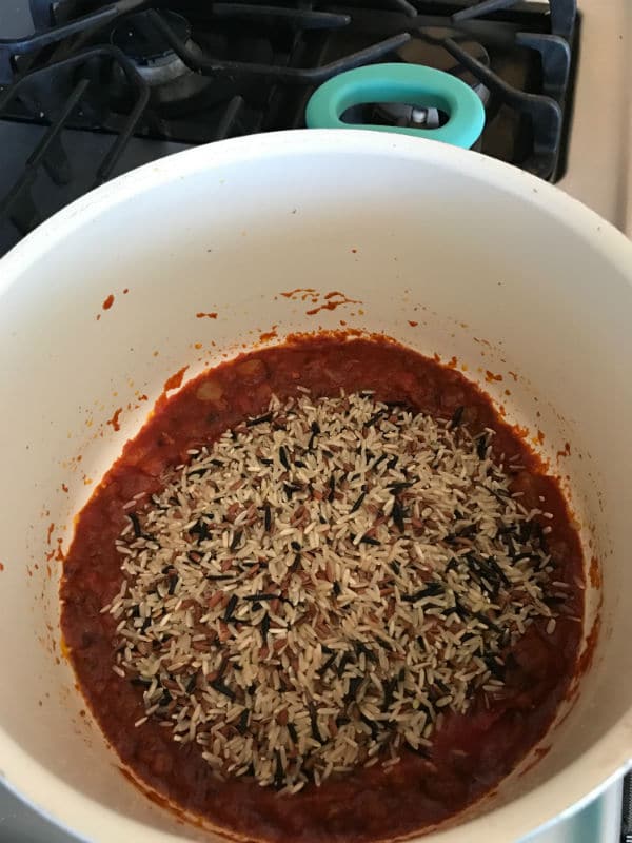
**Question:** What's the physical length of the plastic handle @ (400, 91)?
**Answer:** ~91 mm

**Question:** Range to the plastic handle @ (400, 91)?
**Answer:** ~668 mm

